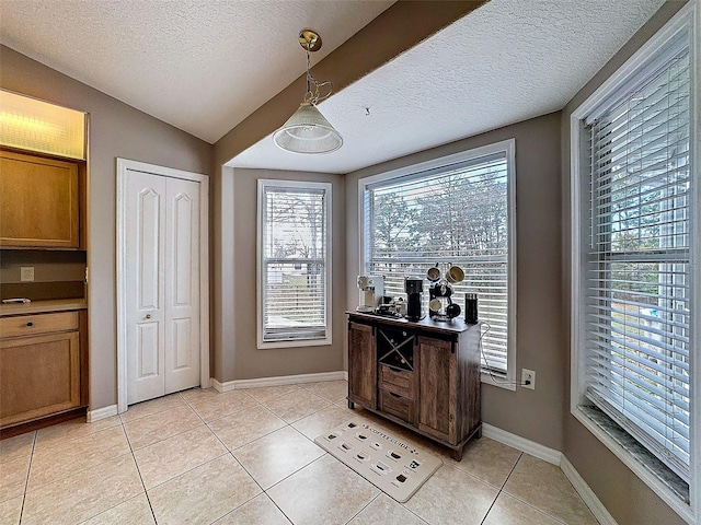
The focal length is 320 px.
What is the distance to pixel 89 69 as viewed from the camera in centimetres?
233

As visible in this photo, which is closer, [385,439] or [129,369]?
[385,439]

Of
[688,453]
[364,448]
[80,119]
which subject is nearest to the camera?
[688,453]

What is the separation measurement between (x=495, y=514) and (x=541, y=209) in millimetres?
1766

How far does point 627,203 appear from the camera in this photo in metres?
1.55

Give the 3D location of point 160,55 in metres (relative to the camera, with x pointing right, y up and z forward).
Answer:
(-1.23, 1.34, 2.06)

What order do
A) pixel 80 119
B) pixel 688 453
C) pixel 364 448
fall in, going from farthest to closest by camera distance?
1. pixel 80 119
2. pixel 364 448
3. pixel 688 453

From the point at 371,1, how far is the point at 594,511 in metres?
2.74

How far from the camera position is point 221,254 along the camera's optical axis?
3131mm

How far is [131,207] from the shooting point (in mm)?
2771

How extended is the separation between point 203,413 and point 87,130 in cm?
248

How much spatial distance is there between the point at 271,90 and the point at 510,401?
2796mm

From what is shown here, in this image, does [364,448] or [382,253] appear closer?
[364,448]

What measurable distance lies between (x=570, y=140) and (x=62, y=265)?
4.11 metres

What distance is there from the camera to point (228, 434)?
92.4 inches

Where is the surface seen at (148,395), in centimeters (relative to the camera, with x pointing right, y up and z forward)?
(-183, -120, 289)

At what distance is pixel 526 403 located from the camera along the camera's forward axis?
7.05 ft

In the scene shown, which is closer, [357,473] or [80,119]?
[357,473]

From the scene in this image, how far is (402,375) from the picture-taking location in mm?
2340

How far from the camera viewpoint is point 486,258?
7.79 ft

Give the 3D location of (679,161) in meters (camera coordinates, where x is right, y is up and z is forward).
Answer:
(1.27, 0.39, 1.23)

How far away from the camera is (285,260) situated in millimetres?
3305

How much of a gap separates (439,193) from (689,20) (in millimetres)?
1648
